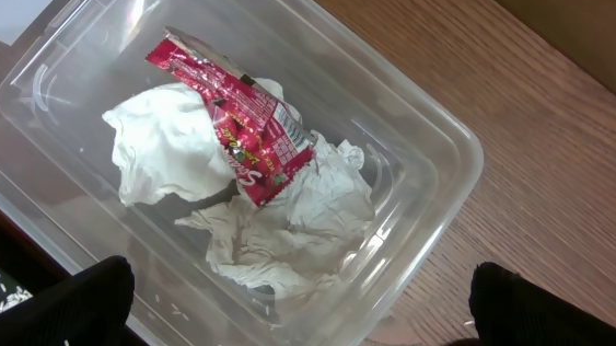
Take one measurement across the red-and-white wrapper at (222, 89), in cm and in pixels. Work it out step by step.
Actual size ≈ 12.9 cm
Edge pixels: (179, 31), (291, 181)
Apparent size = √((291 - 179)² + (181 - 31)²) = 187 px
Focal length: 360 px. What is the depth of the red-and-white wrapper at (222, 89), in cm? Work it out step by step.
Depth = focal length × actual size / apparent size = 360 × 12.9 / 187 = 24.8 cm
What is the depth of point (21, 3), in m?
0.255
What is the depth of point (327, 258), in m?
0.261
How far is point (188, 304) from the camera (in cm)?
27.6
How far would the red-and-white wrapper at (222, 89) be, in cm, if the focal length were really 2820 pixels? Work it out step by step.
Depth = focal length × actual size / apparent size = 2820 × 12.9 / 187 = 194.5 cm
